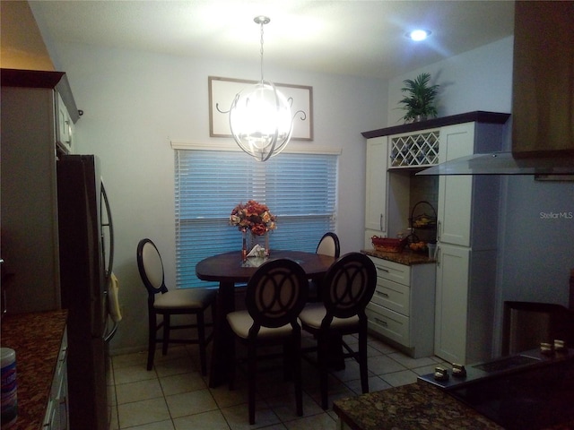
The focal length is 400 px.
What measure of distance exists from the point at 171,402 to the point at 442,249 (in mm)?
2356

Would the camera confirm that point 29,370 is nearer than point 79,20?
Yes

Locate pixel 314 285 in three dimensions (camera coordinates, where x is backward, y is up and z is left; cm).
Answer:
(-365, -64, -25)

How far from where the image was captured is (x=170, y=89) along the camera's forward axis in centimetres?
349

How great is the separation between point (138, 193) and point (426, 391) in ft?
9.61

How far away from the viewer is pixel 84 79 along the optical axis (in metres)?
3.23

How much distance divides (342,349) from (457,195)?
5.04 feet

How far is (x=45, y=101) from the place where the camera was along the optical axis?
6.40 feet

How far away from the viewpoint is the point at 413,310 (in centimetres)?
334

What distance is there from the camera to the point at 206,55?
3.50 meters

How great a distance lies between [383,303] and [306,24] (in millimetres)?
2429

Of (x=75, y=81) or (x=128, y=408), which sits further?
(x=75, y=81)

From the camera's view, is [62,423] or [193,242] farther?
[193,242]

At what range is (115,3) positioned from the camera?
2473 millimetres

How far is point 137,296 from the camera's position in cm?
347

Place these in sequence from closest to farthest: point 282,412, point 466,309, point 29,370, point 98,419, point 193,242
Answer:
point 29,370 < point 98,419 < point 282,412 < point 466,309 < point 193,242

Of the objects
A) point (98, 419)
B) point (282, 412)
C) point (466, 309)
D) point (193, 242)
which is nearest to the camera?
point (98, 419)

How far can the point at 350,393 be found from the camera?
2785 millimetres

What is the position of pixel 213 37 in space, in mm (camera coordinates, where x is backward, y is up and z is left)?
(-3062, 1364, 560)

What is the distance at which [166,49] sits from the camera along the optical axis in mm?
3336

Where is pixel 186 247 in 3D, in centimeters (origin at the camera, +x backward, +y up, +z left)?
(-362, -30, 91)

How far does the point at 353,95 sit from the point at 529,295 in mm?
2463

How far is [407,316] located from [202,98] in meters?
2.61
